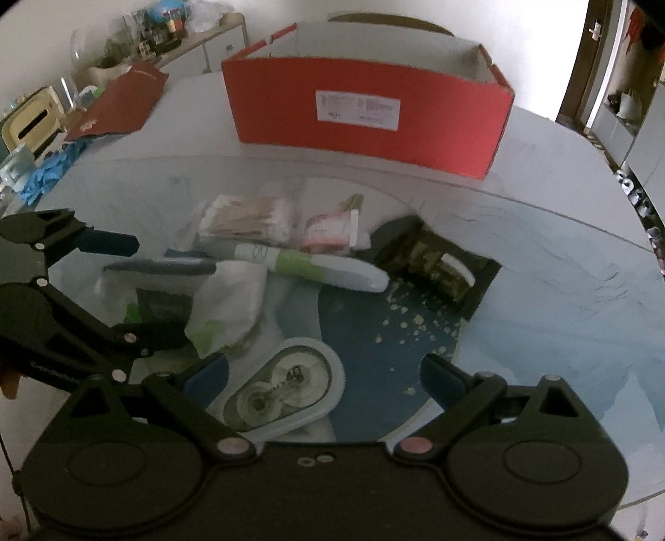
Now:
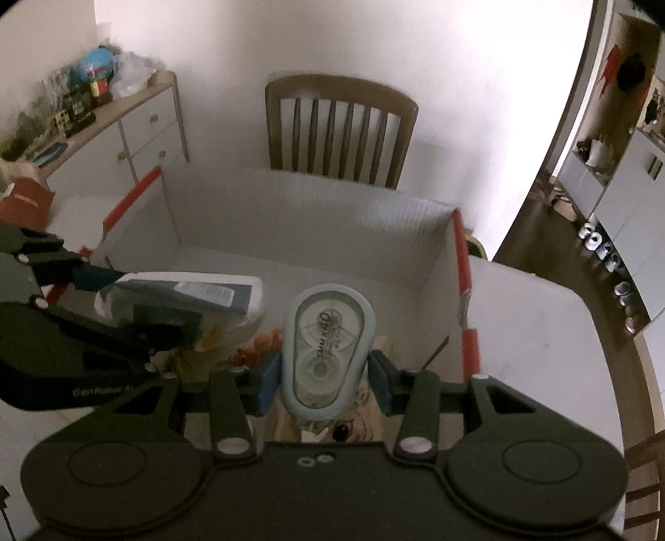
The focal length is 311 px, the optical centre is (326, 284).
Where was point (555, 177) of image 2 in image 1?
[589, 128]
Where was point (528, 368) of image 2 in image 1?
[549, 150]
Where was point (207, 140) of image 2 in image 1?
hidden
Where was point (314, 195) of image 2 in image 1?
[397, 37]
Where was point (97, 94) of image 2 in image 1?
[173, 30]
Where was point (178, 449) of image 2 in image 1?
on the gripper
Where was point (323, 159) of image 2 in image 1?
hidden
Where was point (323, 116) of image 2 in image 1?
hidden
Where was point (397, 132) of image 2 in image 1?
hidden
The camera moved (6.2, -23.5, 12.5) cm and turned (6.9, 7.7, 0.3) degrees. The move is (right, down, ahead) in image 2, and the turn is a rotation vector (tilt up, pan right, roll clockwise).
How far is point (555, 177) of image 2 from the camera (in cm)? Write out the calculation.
Same point in image 1: (589, 128)
Lens distortion: too large to triangulate
Depth ≈ 207.9 cm
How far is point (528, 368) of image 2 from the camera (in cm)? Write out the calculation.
Same point in image 1: (549, 150)
Lens distortion: too large to triangulate
Depth ≈ 25.8 cm
